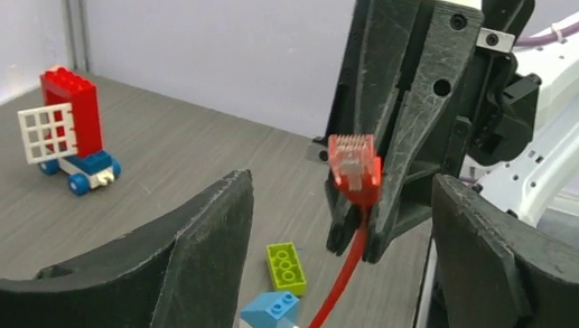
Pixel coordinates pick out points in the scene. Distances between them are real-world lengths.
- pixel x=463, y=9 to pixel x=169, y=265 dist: 173 mm
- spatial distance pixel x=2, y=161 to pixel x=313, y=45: 473 mm
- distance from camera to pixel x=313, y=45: 783 mm
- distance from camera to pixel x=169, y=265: 85 mm
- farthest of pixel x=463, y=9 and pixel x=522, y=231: Pixel x=463, y=9
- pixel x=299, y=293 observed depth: 552 mm
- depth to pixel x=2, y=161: 709 mm
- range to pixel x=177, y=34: 871 mm
